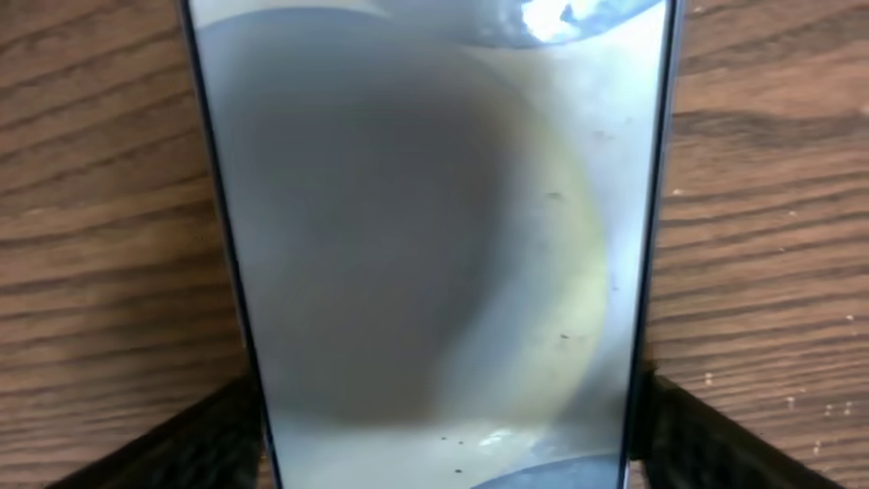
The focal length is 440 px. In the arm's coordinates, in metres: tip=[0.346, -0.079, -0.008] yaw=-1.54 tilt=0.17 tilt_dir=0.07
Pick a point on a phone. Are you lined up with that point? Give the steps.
Phone: pixel (436, 129)
Going straight down, the gripper lands at: (431, 401)
Offset right in the image ~ 0.001 m
Offset up in the image ~ 0.057 m
Image right, in the arm's axes = (cos(yaw), sin(yaw)) = (cos(-1.54), sin(-1.54)) = (0.031, -1.000)
Image up, in the arm's axes = (-sin(yaw), cos(yaw)) = (1.000, 0.031)
Move = offset right * image right + offset up * image up = 0.001 * (0.031, -1.000) + 0.057 * (1.000, 0.031) = (0.057, 0.001) m
Target = tip + move = (0.346, -0.079) + (0.057, 0.001) = (0.403, -0.078) m
Length of the move = sqrt(0.057**2 + 0.001**2) = 0.057 m
Lined up (within 0.02 m)? 0.057 >= 0.02, so no
